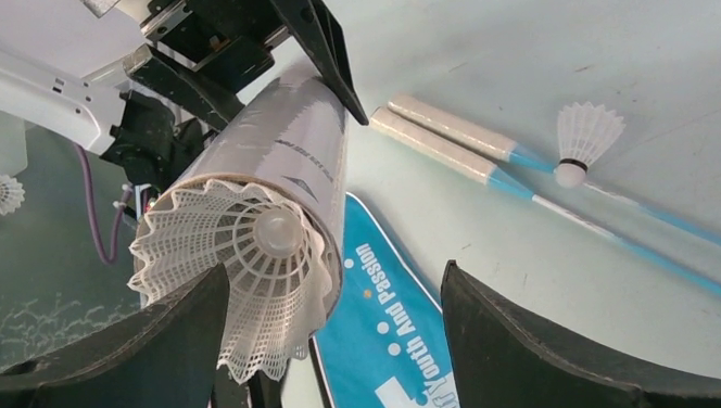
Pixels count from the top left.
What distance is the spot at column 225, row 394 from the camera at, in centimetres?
Approximately 49.8 centimeters.
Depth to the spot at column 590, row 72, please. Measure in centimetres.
It's 54.9 centimeters away.
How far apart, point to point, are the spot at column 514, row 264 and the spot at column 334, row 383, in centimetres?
Estimated: 21.6 centimeters.
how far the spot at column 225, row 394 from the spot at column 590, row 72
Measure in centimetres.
Straight line: 54.6 centimeters.
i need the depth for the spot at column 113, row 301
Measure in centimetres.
Roughly 59.0 centimeters.
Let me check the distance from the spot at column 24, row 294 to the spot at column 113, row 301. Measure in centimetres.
roughly 16.7 centimeters
